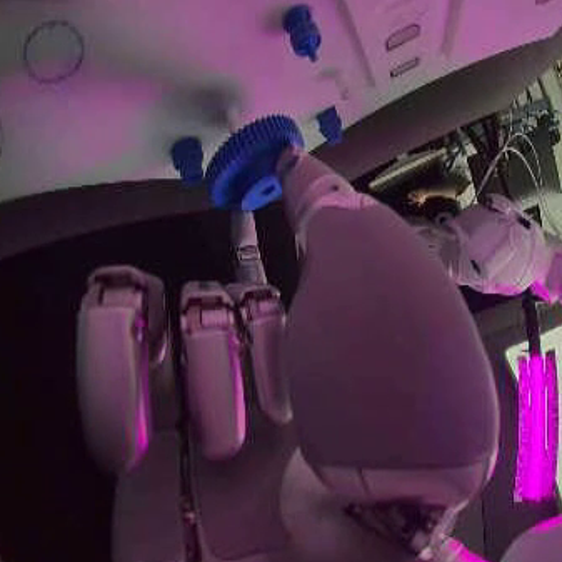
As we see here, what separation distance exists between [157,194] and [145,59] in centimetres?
14.3

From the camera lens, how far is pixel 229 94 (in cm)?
11.3

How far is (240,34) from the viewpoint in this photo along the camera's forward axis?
76mm

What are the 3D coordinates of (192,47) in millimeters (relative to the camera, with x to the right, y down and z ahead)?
(-41, -80, 73)

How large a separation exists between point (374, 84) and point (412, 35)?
59 millimetres

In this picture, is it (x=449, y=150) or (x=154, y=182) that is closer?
(x=154, y=182)

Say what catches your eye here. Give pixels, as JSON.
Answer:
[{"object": "gear", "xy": [254, 162]}]

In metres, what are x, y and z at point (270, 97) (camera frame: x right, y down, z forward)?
(-0.008, -0.098, 0.131)

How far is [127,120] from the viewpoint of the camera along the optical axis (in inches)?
3.61

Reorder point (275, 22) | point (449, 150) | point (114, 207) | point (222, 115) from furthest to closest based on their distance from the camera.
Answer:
point (449, 150), point (114, 207), point (222, 115), point (275, 22)

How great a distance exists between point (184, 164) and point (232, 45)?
7.4cm

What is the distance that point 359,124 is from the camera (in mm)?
230

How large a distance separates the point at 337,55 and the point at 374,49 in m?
0.02

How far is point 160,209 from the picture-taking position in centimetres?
23.4

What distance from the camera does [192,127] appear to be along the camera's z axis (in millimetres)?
126

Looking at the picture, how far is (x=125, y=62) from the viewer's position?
0.205ft

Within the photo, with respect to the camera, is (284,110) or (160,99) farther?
(284,110)

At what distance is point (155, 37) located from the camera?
6.0cm
